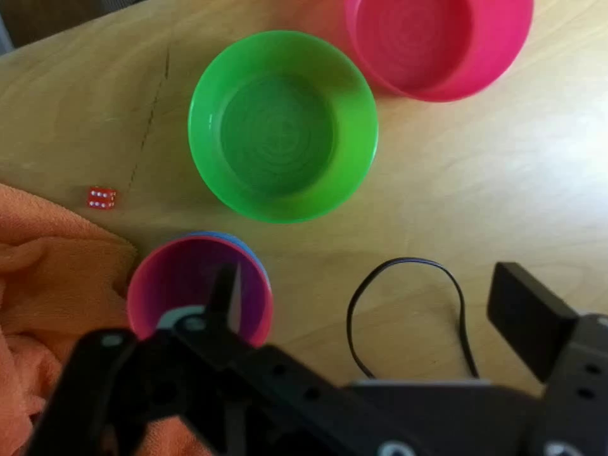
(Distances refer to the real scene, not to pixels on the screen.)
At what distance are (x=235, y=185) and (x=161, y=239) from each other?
0.069 meters

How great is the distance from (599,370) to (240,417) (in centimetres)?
7.1

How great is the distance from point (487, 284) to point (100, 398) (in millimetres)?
336

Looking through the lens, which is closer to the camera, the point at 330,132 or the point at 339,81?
the point at 339,81

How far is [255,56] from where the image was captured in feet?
0.987

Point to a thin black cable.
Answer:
(349,315)

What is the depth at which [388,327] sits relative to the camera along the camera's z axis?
36.4 cm

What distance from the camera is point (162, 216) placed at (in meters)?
0.334

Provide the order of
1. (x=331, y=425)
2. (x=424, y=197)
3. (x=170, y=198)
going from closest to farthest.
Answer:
(x=331, y=425) → (x=170, y=198) → (x=424, y=197)

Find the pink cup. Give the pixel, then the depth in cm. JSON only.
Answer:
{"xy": [167, 275], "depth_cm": 25.8}

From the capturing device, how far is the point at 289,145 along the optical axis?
1.103 ft

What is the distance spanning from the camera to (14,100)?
1.027ft

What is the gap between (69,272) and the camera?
30.1 centimetres

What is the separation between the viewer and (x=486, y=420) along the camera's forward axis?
0.287 feet

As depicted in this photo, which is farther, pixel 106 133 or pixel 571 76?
pixel 571 76

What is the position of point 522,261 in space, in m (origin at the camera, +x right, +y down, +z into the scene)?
(0.167, 0.026, 0.369)

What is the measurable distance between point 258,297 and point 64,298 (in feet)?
0.454

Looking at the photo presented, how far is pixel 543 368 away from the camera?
134 millimetres

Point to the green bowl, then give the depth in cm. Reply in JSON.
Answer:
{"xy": [209, 130], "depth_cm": 31.6}

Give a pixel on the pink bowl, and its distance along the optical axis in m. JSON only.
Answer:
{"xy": [501, 44], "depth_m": 0.318}

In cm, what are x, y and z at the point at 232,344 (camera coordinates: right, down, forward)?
(-1.6, 2.6, 10.4)
